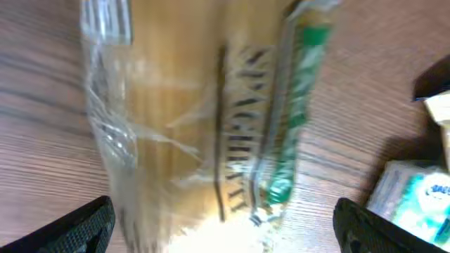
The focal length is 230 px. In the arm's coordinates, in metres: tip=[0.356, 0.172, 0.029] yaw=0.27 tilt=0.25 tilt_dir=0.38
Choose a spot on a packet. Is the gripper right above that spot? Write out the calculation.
Packet: at (210, 120)
Going straight down, the gripper lands at: (207, 164)
Gap right in the picture ≈ 0.001 m
Gap up in the picture ≈ 0.028 m
Picture right, in the arm's axes = (cos(yaw), sin(yaw)) = (cos(0.27), sin(0.27)) = (0.964, 0.267)
Picture up, in the arm's axes = (-sin(yaw), cos(yaw)) = (-0.267, 0.964)
Move = gap right · picture right + gap up · picture up = 0.001 · (0.964, 0.267) + 0.028 · (-0.267, 0.964) = (-0.007, 0.027) m
New position = tip + move = (0.356, 0.172) + (-0.007, 0.027) = (0.349, 0.199) m
Distance to move = √((-0.007)² + 0.027²) = 0.028 m
Lined up (within 0.02 m)? 0.028 ≥ 0.02, so no
